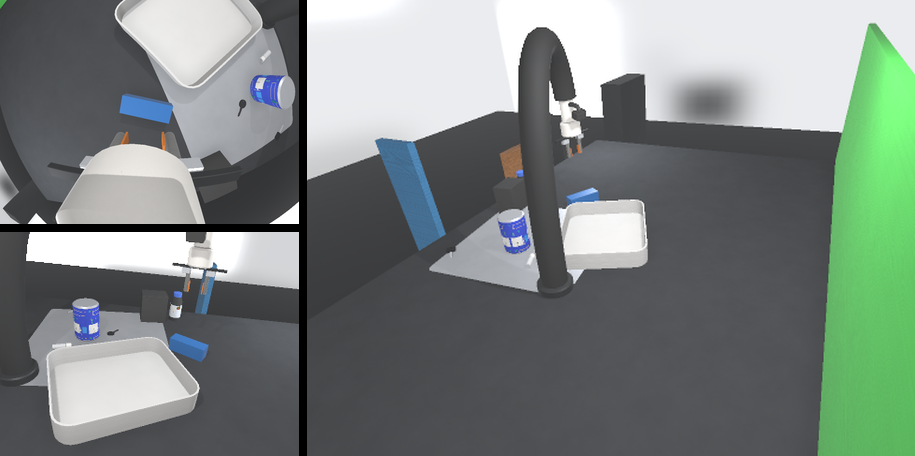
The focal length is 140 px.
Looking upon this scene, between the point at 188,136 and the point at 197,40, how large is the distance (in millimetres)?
233

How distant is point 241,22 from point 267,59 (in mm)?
130

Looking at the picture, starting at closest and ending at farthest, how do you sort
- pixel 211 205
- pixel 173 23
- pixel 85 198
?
pixel 85 198 < pixel 173 23 < pixel 211 205

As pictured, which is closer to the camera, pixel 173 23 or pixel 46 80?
pixel 173 23

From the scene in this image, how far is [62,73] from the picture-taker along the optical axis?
0.305 m

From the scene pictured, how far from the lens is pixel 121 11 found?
0.786 ft

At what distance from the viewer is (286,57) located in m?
0.250

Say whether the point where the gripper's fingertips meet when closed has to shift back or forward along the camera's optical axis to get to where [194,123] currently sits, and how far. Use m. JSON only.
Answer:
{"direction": "forward", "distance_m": 0.183}

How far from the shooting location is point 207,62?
278mm

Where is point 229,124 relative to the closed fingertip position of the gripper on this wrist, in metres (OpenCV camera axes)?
(0.214, 0.007, 0.178)

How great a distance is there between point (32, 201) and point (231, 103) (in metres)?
1.829

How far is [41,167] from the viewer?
395 mm

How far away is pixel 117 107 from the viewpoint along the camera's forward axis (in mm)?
318

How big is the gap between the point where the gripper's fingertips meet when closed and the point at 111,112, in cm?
21.0

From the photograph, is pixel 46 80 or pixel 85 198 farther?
pixel 46 80

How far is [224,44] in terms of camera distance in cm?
26.4

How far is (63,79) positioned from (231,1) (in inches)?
19.94

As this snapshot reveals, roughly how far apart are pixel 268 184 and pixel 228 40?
265.2 centimetres

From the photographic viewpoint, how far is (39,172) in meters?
0.404

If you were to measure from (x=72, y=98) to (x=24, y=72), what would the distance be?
0.243 metres

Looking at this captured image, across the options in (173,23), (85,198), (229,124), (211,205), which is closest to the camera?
(85,198)

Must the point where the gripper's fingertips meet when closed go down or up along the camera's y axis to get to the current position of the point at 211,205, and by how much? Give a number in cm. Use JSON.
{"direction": "down", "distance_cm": 139.9}

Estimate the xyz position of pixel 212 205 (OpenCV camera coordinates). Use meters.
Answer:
(0.965, 1.428, 1.564)

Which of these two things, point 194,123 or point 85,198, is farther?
point 194,123

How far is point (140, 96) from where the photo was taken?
0.309 m

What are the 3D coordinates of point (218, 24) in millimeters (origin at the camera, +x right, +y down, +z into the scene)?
(168, -213, 253)

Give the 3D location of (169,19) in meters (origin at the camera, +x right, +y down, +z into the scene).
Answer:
(0.047, -0.214, 0.260)
